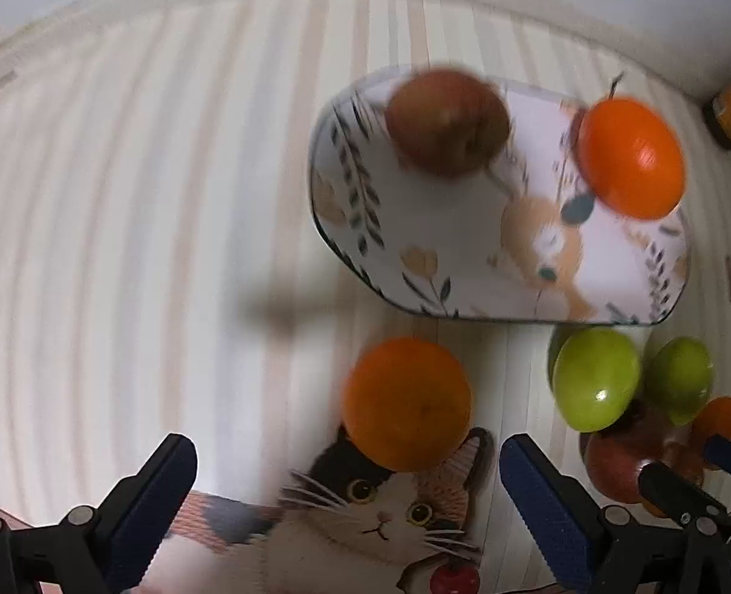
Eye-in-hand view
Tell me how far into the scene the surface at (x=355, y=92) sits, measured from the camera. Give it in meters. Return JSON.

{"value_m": 0.194}

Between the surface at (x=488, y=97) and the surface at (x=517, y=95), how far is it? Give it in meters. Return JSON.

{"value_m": 0.078}

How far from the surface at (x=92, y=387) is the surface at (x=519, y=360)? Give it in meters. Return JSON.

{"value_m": 0.266}

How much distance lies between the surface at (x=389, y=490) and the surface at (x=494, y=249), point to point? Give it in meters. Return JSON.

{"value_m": 0.149}

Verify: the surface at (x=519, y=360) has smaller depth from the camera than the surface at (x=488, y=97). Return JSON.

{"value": false}

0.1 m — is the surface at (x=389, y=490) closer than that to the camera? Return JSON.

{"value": false}

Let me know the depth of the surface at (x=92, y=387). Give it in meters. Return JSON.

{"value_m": 0.187}

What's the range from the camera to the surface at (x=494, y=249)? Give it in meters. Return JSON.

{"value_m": 0.204}

